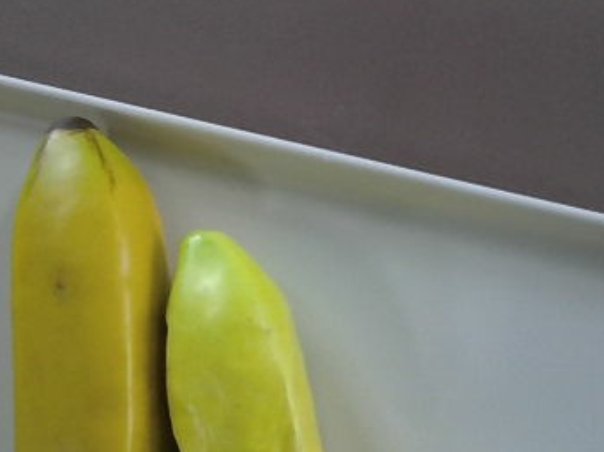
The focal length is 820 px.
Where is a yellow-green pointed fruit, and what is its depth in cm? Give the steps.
Position in the image: (241, 403)
Endpoints: (170, 409), (306, 376)
Size in the image = sqrt((306 - 170)^2 + (409 - 376)^2) = 140 px
Actual size: about 3.1 cm
Depth = focal length * actual size / size in the image = 820 * 3.1 / 140 = 18.2 cm
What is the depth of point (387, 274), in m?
0.21
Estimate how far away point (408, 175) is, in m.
0.21
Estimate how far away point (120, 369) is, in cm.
17.7
